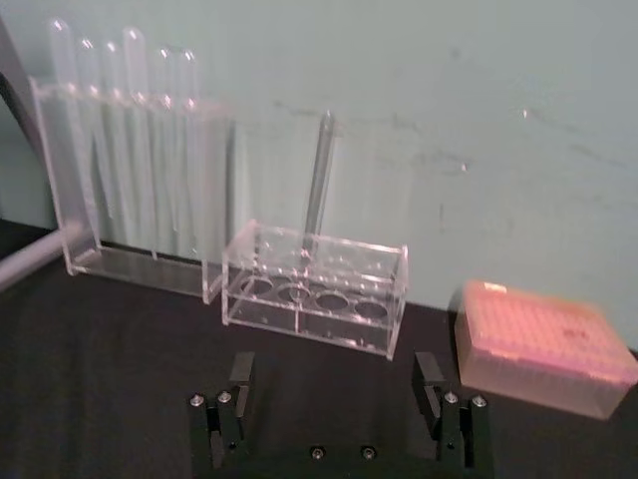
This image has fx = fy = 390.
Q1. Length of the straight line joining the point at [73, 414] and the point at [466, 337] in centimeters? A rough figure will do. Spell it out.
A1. thirty centimetres

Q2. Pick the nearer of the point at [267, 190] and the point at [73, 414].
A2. the point at [73, 414]

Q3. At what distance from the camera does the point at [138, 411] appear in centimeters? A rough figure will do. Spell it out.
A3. twenty-seven centimetres

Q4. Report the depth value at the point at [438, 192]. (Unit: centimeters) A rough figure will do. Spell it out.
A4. thirty-seven centimetres

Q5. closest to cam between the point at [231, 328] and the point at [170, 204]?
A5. the point at [231, 328]

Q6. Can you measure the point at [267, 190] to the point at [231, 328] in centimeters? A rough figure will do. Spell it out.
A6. fourteen centimetres

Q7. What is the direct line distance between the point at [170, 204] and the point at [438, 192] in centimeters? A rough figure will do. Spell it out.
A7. twenty-eight centimetres

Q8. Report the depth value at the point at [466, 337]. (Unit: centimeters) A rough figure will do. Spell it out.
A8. thirty-three centimetres

